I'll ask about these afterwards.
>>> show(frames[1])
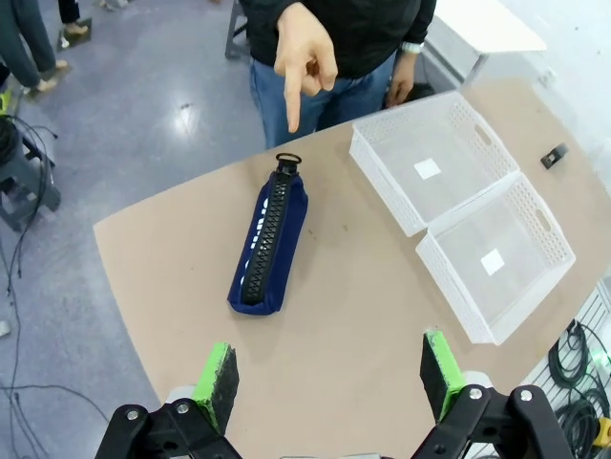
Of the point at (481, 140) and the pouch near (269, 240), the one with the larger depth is the point at (481, 140).
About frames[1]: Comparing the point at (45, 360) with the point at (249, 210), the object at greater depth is the point at (45, 360).
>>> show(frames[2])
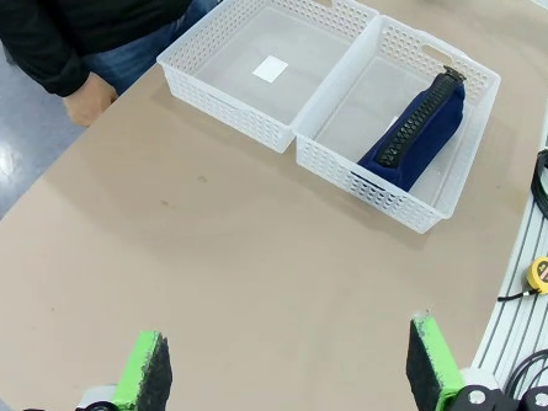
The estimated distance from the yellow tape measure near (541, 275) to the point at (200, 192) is 0.577 m.
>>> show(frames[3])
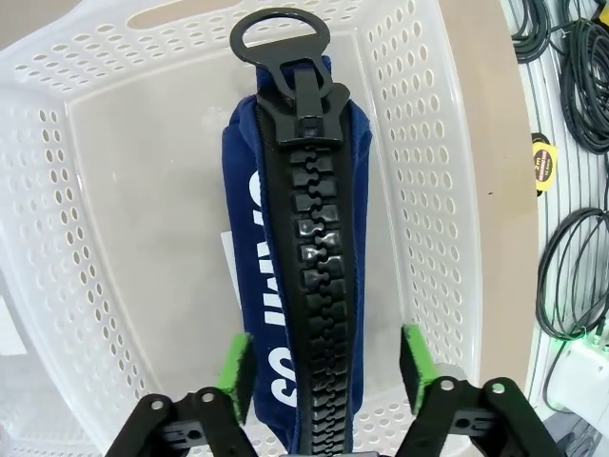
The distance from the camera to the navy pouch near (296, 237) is 0.107 m.
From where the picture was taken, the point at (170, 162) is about 0.181 m away.
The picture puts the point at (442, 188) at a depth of 0.151 m.
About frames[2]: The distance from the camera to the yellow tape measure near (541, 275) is 0.661 m.
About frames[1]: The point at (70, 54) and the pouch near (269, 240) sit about 2.445 m from each other.
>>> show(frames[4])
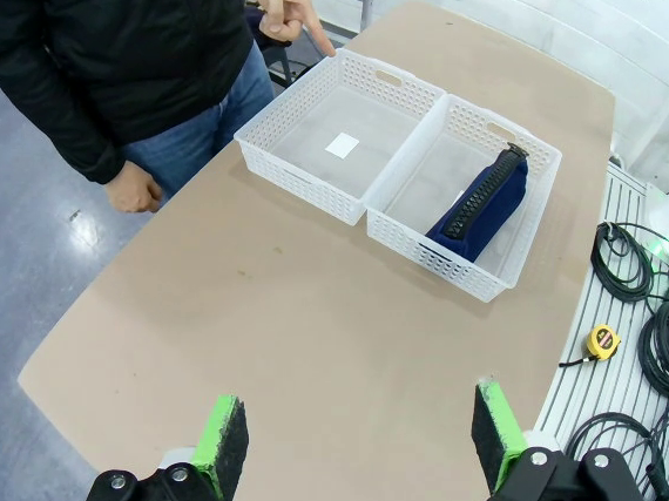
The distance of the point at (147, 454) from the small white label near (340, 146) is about 0.526 m.
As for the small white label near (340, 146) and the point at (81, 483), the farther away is the point at (81, 483).
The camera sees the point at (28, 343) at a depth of 1.321 m.
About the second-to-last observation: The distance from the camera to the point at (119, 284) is 0.192 m.
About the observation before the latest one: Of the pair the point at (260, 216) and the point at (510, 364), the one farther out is the point at (510, 364).
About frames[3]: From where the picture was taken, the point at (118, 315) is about 0.194 m away.
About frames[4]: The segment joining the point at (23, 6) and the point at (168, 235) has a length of 0.389 m.
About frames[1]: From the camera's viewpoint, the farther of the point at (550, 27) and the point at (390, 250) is the point at (550, 27).
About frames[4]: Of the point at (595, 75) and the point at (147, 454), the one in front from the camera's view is the point at (147, 454).
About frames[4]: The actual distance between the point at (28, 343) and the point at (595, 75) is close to 2.677 m.
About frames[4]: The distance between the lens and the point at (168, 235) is 0.572 m.
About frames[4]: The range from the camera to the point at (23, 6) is 0.364 m.
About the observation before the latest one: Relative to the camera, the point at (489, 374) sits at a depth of 0.261 m.
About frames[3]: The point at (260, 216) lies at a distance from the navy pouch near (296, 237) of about 0.066 m.
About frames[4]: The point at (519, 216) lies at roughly 0.621 m from the camera.
